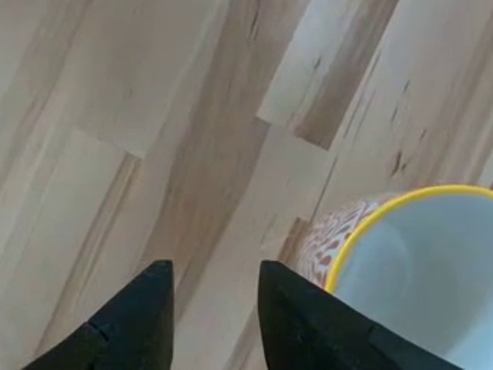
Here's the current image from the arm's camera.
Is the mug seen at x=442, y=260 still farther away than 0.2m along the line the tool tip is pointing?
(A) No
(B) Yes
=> (A) No
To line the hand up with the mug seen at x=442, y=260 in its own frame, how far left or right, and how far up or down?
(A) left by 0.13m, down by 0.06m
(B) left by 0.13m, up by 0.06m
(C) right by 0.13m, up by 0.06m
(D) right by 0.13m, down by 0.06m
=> (D) right by 0.13m, down by 0.06m
